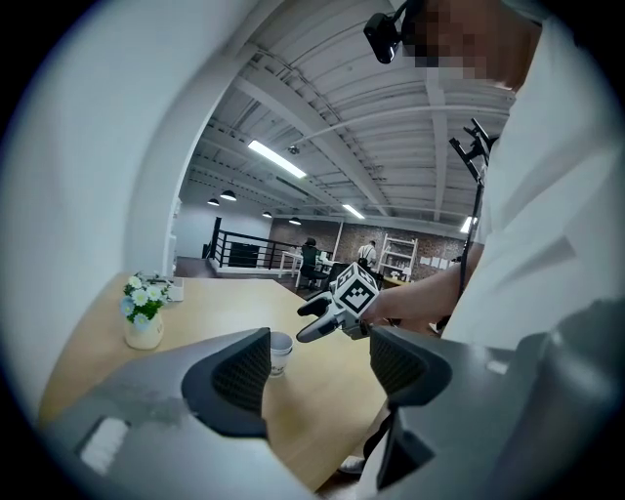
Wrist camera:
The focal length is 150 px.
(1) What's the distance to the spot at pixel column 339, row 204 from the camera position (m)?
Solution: 4.42 m
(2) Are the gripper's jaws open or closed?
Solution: The gripper's jaws are open.
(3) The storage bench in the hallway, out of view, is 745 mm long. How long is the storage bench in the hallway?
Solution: 745 mm
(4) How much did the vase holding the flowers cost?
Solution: I can't tell the vase's price from the photo.
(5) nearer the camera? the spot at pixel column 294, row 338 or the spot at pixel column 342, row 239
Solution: The spot at pixel column 294, row 338
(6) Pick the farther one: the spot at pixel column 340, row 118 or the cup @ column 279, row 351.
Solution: The spot at pixel column 340, row 118
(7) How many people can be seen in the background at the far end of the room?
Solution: There are two people in the background.
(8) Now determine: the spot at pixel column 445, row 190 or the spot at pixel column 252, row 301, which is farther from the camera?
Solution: The spot at pixel column 445, row 190
